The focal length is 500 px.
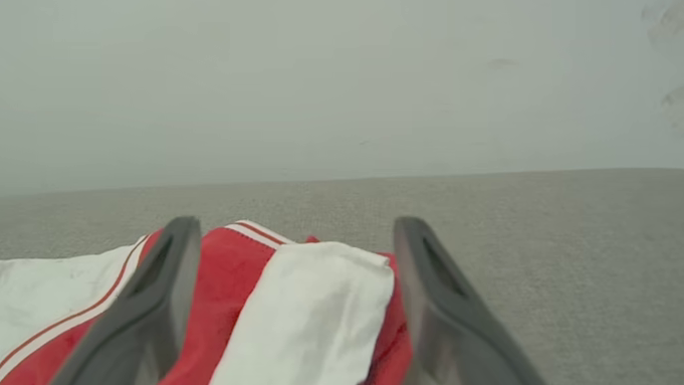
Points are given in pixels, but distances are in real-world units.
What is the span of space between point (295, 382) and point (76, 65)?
0.59 meters

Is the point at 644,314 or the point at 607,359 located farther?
the point at 644,314

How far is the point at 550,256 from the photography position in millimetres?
349

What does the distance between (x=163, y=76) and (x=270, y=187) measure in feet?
0.84

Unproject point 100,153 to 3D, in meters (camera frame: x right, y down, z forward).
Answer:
(-0.340, -0.056, 0.665)

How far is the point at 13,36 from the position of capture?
598 mm

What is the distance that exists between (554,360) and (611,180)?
0.26 m

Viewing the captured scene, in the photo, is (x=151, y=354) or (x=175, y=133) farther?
(x=175, y=133)

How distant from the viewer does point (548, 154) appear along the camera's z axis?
0.65 m

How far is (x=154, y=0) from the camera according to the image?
1.895 feet

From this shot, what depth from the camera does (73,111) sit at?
0.64 m

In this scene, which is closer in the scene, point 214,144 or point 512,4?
point 512,4

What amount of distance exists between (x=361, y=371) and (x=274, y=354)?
3.6 centimetres

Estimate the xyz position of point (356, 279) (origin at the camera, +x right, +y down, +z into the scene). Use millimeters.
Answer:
(6, 38, 215)

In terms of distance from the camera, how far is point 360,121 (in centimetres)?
63.7

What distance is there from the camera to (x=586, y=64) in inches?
23.62

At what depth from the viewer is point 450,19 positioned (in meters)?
0.58

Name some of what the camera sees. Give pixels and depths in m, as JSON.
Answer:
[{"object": "garment", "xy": [274, 369], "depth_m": 0.193}]
